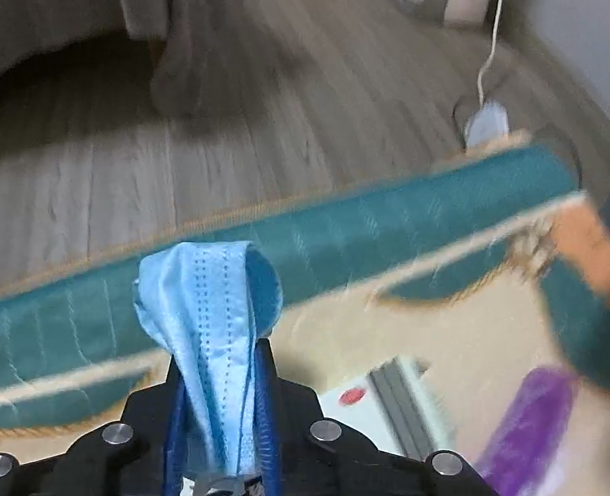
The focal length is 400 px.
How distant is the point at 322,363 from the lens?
17.0 cm

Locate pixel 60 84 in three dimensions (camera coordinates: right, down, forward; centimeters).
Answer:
(-45.2, -32.3, 61.5)

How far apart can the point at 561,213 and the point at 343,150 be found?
1.241ft

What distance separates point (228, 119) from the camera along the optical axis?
22.91 inches

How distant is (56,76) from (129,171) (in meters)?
0.355

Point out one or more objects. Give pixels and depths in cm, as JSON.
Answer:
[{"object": "patterned teal-and-cream rug", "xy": [68, 328], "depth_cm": 16.0}, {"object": "crumpled light-blue disposable face mask", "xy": [207, 308], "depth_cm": 11.2}]

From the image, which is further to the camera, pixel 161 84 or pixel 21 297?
pixel 161 84

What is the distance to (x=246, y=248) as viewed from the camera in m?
0.120

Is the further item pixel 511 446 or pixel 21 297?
pixel 21 297

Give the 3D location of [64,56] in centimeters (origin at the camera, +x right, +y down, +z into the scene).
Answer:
(-48.8, -41.8, 66.5)

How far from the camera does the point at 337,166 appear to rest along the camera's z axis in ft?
1.806

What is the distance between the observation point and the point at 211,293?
0.114 m

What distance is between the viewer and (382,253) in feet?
0.642

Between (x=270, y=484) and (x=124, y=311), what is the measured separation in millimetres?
124

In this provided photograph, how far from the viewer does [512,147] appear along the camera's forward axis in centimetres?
25.6

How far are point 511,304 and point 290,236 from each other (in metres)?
0.124

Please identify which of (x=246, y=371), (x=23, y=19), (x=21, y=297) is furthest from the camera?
(x=23, y=19)

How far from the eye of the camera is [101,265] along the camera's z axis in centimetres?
18.1
